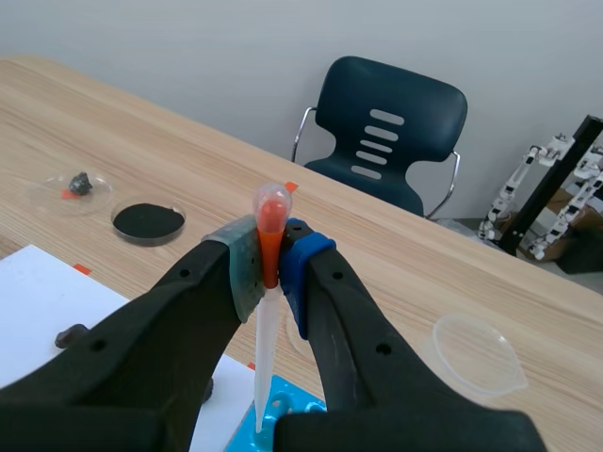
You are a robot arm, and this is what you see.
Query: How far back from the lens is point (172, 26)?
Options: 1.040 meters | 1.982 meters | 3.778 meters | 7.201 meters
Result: 1.040 meters
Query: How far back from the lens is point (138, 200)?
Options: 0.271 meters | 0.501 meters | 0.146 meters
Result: 0.501 meters
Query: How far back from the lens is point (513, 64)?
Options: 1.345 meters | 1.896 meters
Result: 1.345 meters
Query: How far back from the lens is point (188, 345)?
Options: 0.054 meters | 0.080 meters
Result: 0.080 meters
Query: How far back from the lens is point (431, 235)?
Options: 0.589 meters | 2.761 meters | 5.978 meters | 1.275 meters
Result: 0.589 meters
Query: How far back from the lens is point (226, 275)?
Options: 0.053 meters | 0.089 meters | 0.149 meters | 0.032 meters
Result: 0.089 meters
